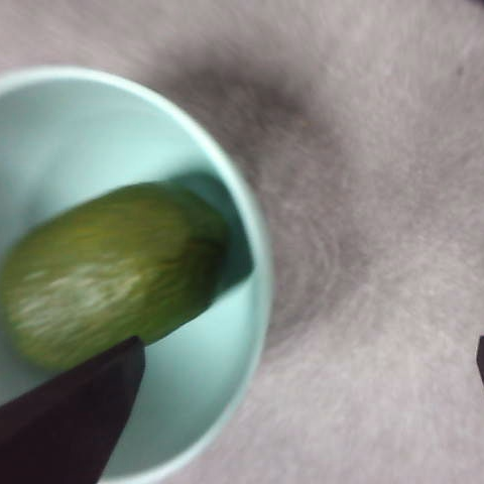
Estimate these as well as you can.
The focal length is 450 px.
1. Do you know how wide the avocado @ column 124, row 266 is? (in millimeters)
45 millimeters
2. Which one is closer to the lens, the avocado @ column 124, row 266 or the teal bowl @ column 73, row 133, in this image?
the avocado
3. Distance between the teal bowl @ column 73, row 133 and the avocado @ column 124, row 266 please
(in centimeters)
5.6 centimeters
